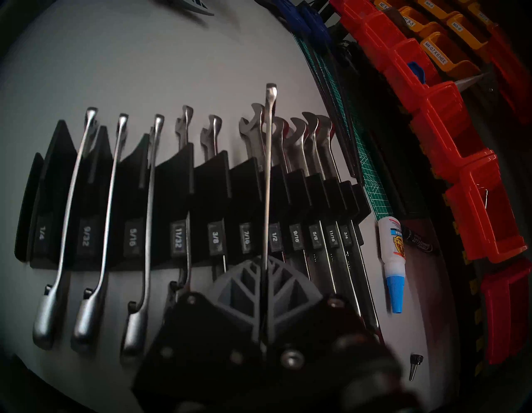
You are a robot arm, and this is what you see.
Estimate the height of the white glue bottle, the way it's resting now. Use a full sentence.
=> As it sits, the white glue bottle is 20 mm tall.
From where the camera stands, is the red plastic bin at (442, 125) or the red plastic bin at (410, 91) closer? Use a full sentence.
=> In the comparison between the red plastic bin at (442, 125) and the red plastic bin at (410, 91), the closer to the camera is the red plastic bin at (442, 125).
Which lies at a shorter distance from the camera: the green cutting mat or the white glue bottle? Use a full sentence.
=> Of the green cutting mat and the white glue bottle, the shallower in depth is the white glue bottle.
